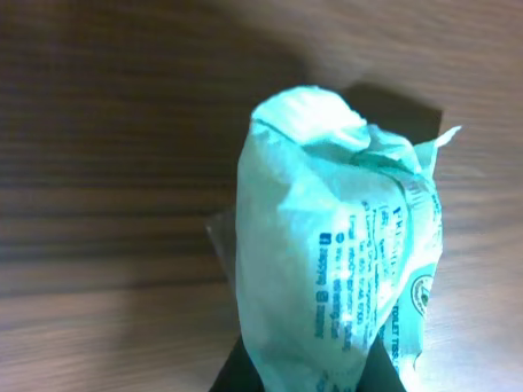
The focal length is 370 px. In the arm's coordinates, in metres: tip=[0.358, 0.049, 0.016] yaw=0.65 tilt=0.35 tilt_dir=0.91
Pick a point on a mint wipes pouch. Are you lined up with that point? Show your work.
Mint wipes pouch: at (338, 208)
Going straight down, the gripper lands at: (275, 292)
Gap right in the image ≈ 0.001 m
Gap up in the image ≈ 0.042 m
Image right, in the arm's axes = (cos(yaw), sin(yaw)) = (cos(0.65), sin(0.65)) = (0.796, 0.605)
Image up, in the arm's axes = (-sin(yaw), cos(yaw)) = (-0.605, 0.796)
Move = gap right * image right + gap up * image up = 0.001 * (0.796, 0.605) + 0.042 * (-0.605, 0.796) = (-0.025, 0.034) m
Goal = tip + move = (0.358, 0.049) + (-0.025, 0.034) = (0.333, 0.083) m
Distance to move = sqrt((-0.025)^2 + 0.034^2) = 0.042 m
Lined up (within 0.02 m)? 0.042 >= 0.02, so no
